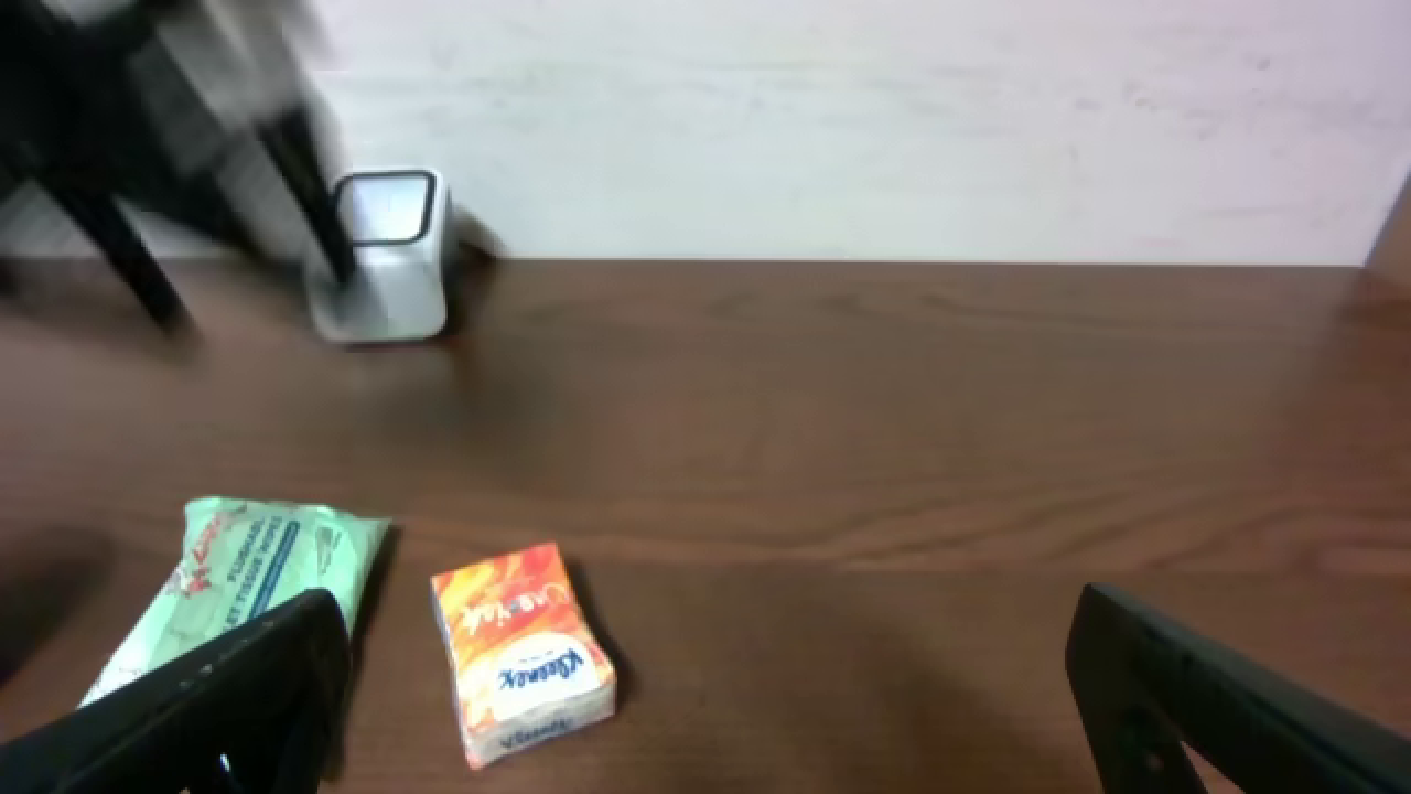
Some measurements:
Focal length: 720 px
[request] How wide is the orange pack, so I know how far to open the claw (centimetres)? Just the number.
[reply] 4.9
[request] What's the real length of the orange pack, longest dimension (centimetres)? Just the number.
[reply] 7.0
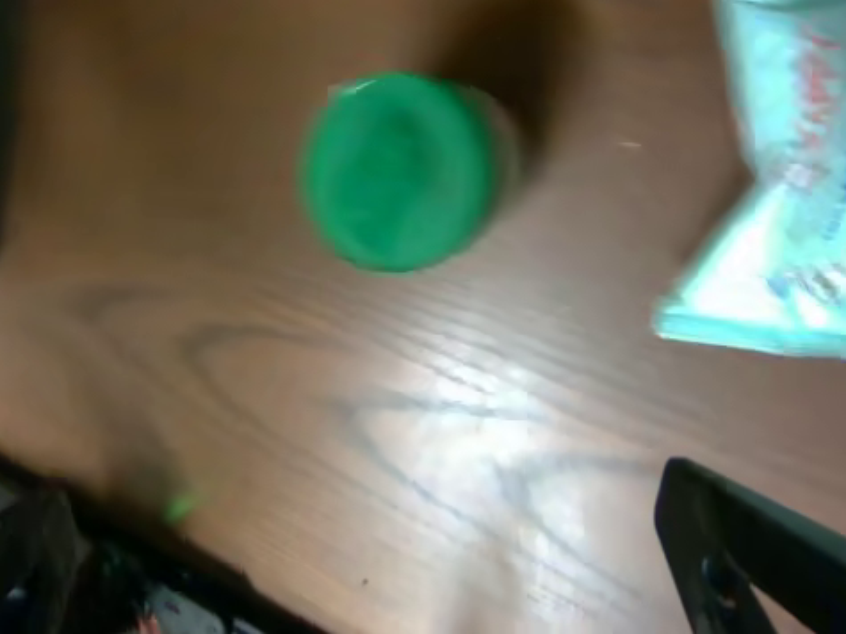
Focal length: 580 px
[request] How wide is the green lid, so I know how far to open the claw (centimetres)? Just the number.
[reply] 6.3
